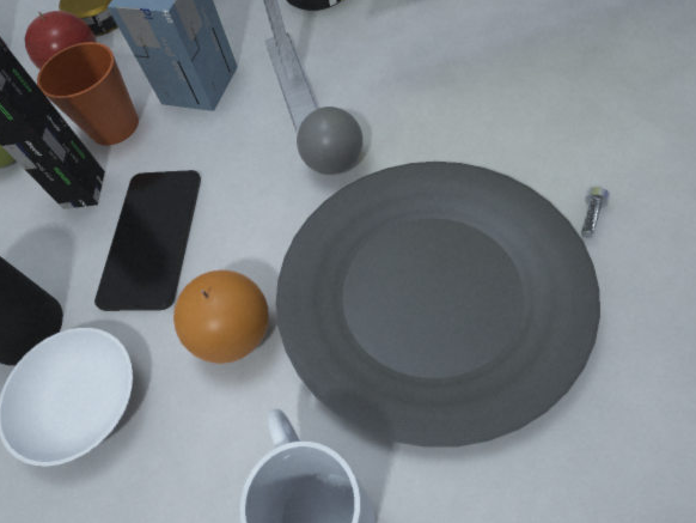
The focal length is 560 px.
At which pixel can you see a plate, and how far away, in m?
(438, 304), 0.468 m

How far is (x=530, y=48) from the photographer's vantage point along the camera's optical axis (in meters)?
0.61

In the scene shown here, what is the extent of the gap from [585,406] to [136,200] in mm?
453

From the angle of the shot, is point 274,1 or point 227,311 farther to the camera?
point 274,1

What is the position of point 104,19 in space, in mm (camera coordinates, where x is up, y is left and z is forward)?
(310, 312, 711)

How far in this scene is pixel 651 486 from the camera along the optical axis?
0.38 m

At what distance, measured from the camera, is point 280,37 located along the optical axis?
56.9cm

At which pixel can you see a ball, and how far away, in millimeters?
(329,140), 507 millimeters

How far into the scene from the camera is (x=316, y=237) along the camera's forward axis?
1.660ft

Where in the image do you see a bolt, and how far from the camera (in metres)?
(594, 206), 0.486 metres

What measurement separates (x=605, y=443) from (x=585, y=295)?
11.2cm

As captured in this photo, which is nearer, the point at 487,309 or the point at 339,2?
the point at 487,309

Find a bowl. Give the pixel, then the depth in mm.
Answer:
[65, 396], 469 mm

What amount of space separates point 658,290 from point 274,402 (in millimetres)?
325

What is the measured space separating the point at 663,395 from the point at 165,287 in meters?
0.42

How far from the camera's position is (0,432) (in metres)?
0.43

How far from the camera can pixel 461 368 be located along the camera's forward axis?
43.8 cm

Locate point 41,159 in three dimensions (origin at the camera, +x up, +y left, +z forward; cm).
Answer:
(9.5, 28.7, 51.6)

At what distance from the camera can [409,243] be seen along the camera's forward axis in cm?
50.2

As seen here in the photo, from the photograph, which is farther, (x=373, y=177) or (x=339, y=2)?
(x=339, y=2)

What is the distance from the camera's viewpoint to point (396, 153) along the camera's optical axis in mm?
562
